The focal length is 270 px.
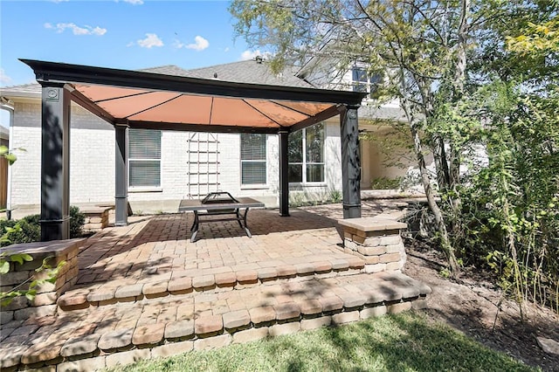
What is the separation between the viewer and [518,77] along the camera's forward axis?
3.25 metres

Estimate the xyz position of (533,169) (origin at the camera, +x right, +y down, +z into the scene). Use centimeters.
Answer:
(283, -18, 303)

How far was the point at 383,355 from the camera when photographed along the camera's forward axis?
2.27 metres

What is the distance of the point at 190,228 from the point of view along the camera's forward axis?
5.86 metres

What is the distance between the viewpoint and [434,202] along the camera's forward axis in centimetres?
418

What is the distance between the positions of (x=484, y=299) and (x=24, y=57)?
584 centimetres

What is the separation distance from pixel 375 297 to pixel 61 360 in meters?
2.79

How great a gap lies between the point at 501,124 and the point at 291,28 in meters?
4.46

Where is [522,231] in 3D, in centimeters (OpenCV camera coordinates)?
(300, 57, 335)

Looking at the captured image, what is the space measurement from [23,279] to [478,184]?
4.83 meters

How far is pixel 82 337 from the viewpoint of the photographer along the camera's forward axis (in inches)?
86.7

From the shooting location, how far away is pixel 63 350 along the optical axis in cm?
205

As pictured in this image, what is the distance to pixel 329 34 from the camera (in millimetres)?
5949

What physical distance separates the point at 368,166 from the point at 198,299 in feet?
42.8

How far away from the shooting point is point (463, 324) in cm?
276

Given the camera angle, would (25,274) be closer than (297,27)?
Yes

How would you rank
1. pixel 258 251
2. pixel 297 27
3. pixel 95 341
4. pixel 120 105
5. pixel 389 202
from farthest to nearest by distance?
pixel 389 202 → pixel 297 27 → pixel 120 105 → pixel 258 251 → pixel 95 341

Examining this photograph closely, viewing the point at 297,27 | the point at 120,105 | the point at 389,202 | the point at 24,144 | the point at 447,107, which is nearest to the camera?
the point at 447,107

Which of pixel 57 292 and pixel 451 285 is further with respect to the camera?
pixel 451 285

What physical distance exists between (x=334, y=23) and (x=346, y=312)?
16.2 ft

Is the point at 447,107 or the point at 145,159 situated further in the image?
the point at 145,159

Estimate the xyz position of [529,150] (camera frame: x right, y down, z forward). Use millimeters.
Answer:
(2949, -417, 3203)

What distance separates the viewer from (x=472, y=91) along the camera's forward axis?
4.15 m
